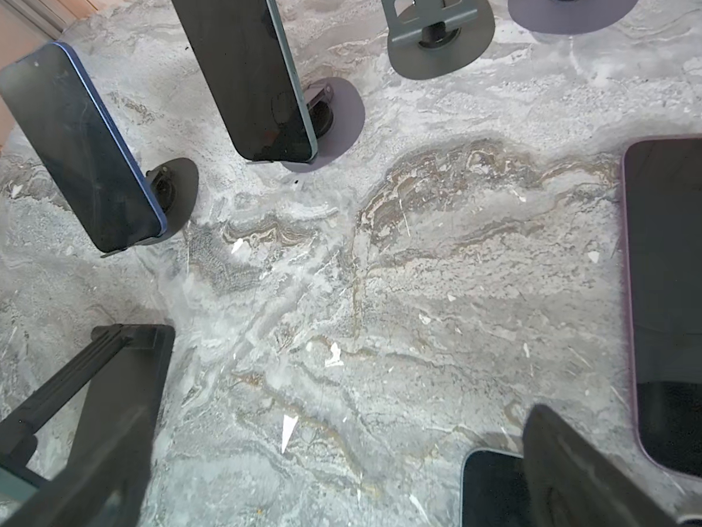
**Question:** From the fingertips, how far forward (along the gripper axis) is the blue-edged phone at column 44, row 86?
a: 10.6 centimetres
b: 22.6 centimetres
**Answer:** b

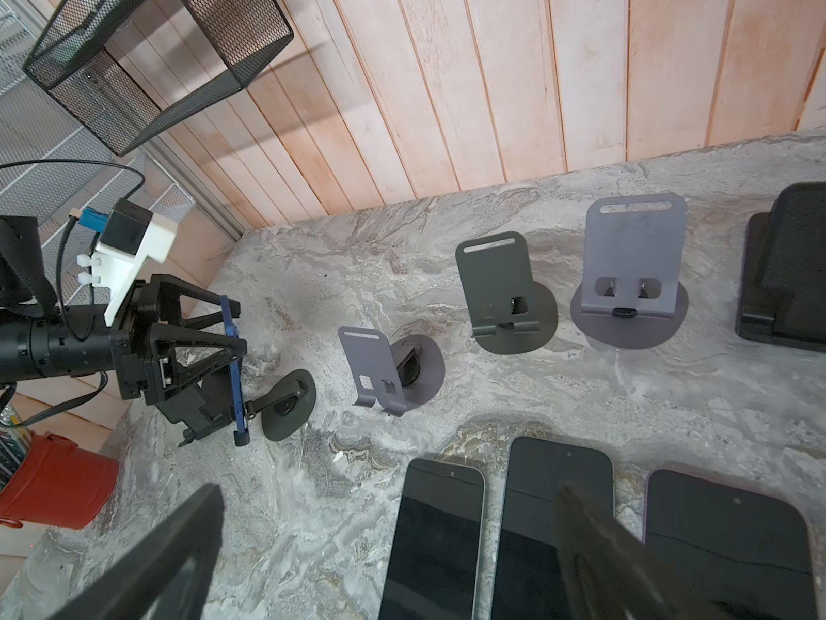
**Question:** From the fingertips, how far forward (along the gripper axis) is the textured black stand at column 794, row 257?
a: 10.3 centimetres
b: 14.5 centimetres
**Answer:** b

